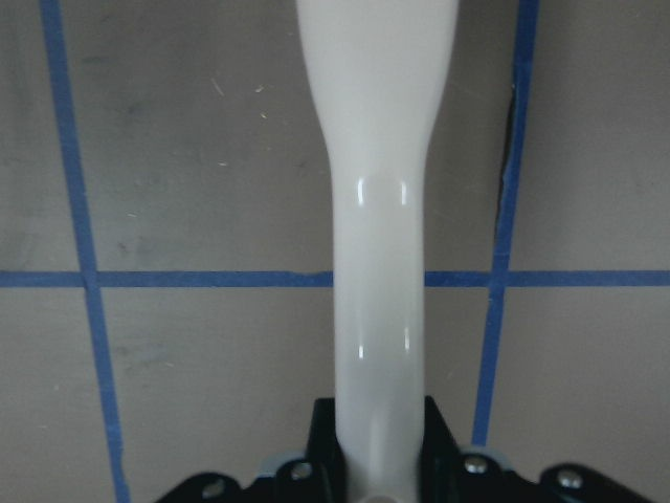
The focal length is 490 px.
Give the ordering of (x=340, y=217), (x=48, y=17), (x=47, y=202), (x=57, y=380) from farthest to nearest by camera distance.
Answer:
1. (x=57, y=380)
2. (x=47, y=202)
3. (x=48, y=17)
4. (x=340, y=217)

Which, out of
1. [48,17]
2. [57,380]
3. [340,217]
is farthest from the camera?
[57,380]

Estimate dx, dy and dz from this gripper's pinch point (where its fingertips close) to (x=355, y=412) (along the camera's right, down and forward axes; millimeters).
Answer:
(-7, -17, -37)

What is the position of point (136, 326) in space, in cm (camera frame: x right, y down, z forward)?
(-12.0, 4.4, 29.1)

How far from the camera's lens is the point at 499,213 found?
10.54 inches

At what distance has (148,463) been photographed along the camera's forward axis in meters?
0.322

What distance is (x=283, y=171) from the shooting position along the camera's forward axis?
263 mm

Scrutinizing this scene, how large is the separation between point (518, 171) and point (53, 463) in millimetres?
346

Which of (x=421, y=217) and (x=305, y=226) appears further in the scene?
(x=305, y=226)

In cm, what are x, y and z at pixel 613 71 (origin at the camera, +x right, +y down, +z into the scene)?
(14.1, -9.2, 24.6)

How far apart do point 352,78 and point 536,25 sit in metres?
0.170

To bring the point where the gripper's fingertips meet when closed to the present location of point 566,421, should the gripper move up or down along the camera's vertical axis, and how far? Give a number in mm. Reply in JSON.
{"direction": "down", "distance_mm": 51}

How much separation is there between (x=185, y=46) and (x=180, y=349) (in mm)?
172

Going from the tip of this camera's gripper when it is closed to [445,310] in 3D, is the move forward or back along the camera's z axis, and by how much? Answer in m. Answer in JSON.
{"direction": "forward", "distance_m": 0.127}

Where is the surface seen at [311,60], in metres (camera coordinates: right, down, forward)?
(-0.006, -0.048, 0.121)

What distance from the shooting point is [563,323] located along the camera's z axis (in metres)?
0.290

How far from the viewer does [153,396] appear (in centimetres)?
30.7

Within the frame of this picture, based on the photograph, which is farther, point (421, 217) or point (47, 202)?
point (47, 202)

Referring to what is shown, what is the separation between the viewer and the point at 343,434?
126mm

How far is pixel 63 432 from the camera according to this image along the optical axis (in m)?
0.315

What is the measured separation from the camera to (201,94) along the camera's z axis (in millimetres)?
251

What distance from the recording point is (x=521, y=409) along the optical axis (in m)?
0.309

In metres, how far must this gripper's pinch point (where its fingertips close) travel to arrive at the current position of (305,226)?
0.137

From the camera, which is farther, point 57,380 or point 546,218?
point 57,380

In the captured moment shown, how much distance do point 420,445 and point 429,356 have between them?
174mm

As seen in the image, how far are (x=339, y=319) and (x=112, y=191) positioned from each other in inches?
7.61

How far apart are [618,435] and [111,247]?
337mm
